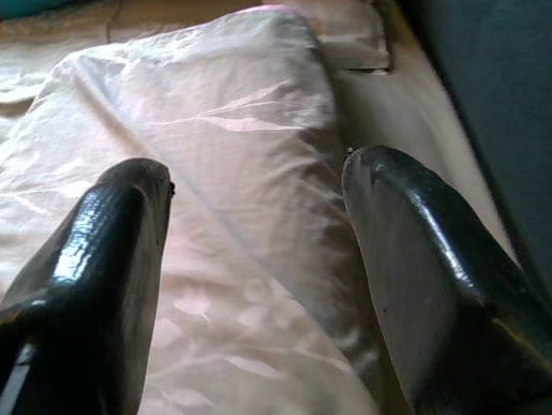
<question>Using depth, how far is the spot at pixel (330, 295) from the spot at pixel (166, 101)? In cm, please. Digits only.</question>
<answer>27.5</answer>
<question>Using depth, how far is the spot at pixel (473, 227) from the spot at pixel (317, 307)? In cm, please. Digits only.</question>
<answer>21.1</answer>
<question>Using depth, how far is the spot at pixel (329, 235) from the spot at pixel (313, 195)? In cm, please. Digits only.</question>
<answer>3.5</answer>
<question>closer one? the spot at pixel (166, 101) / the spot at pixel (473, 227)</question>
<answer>spot at pixel (473, 227)</answer>
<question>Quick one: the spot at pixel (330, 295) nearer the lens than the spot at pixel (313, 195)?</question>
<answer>Yes.</answer>
